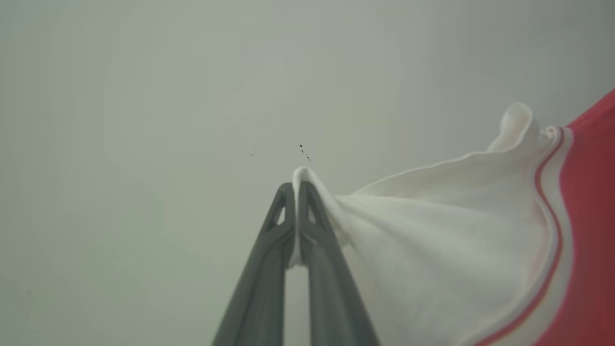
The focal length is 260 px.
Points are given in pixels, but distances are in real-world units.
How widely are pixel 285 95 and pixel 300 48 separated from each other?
7.6 centimetres

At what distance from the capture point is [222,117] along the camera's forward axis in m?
0.414

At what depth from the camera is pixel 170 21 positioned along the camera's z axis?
14.62 inches

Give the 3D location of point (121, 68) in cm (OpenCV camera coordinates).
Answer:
(-26.9, -15.2, 36.4)

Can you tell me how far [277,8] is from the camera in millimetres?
387

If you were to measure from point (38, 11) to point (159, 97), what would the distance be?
215 millimetres

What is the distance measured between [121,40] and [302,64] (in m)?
0.267

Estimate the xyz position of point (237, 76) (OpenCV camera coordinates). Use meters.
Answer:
(-0.104, -0.145, 0.384)

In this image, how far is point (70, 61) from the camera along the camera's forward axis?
0.363m

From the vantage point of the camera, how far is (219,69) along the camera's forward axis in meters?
0.377

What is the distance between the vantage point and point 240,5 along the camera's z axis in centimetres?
38.1

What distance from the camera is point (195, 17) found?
14.75 inches

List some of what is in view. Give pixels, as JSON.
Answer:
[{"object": "pale grey-white wall", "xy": [126, 94]}]

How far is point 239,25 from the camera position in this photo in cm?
38.1
